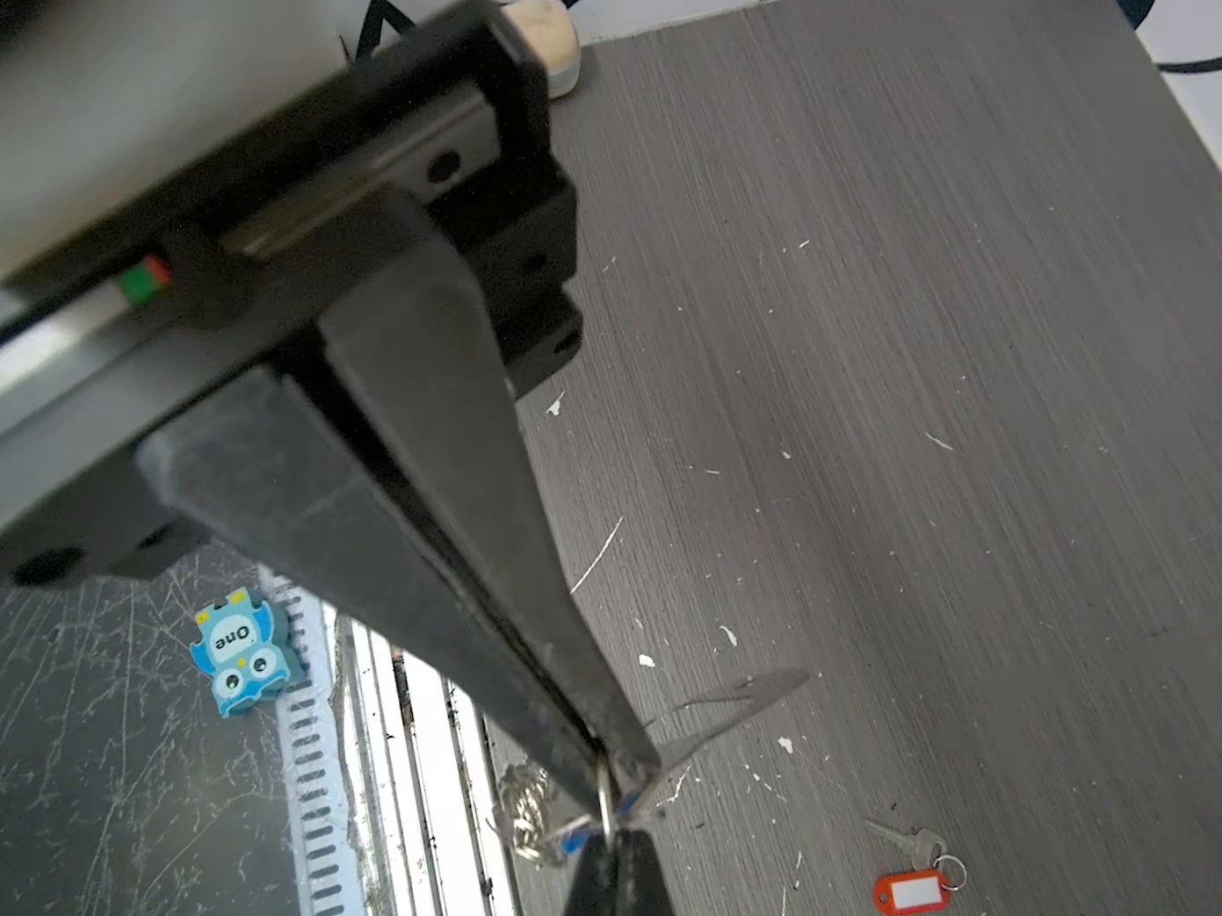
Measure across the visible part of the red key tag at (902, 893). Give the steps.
Actual span ≈ 4.9 cm
Edges: (875, 898), (951, 887)
Apparent span = √((951 − 875)² + (898 − 887)²) = 77 px
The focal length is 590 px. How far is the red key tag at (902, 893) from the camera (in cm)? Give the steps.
Distance = focal length × actual span / apparent span = 590 × 4.9 / 77 = 37.5 cm
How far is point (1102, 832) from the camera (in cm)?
38.0
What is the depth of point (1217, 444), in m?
0.449
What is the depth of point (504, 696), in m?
0.088
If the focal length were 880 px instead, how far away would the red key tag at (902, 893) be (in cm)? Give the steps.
Distance = focal length × actual span / apparent span = 880 × 4.9 / 77 = 56.0 cm
